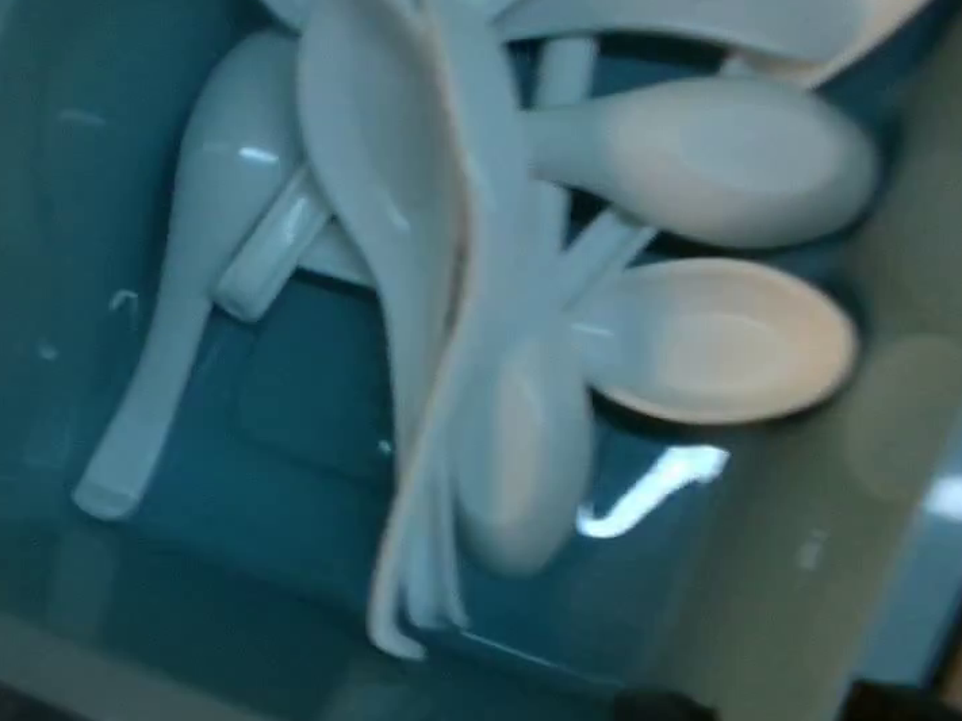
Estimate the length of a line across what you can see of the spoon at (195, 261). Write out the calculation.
True size ≈ 13.3 cm
Edges: (94, 516), (286, 36)
Size in pixels = √((286 − 94)² + (516 − 36)²) = 517 px
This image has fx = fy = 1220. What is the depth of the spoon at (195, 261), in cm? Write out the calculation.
Distance = focal length × true size ÷ size in pixels = 1220 × 13.3 ÷ 517 = 31.4 cm
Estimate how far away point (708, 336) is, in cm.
28.6
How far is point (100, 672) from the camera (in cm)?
24.8
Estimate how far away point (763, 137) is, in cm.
28.2
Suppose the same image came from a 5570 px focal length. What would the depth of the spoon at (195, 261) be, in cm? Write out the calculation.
Distance = focal length × true size ÷ size in pixels = 5570 × 13.3 ÷ 517 = 143.3 cm
